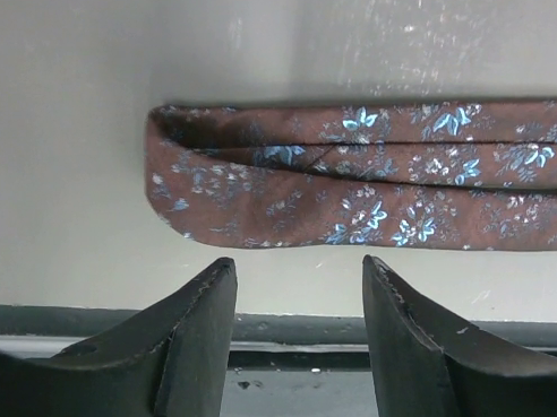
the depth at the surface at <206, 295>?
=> 10.7 centimeters
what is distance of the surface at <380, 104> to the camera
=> 17.5 centimeters
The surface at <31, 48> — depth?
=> 15.3 centimeters
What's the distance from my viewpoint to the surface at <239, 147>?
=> 17.2 centimeters
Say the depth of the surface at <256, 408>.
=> 25.8 centimeters
